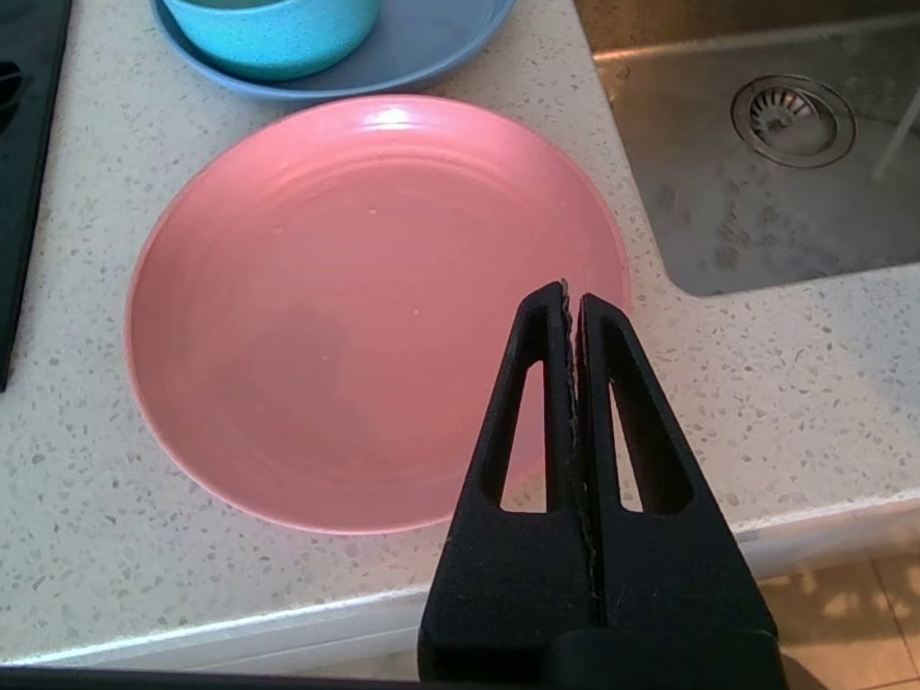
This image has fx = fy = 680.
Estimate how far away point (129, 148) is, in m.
0.34
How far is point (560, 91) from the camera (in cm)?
36.9
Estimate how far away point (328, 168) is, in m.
0.32
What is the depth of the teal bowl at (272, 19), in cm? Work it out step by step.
True span ≈ 10.0 cm
Edge pixels: (172, 19), (377, 19)
Apparent span = 377 − 172 = 205 px
Depth = focal length × true span / apparent span = 680 × 10.0 / 205 = 33.2 cm
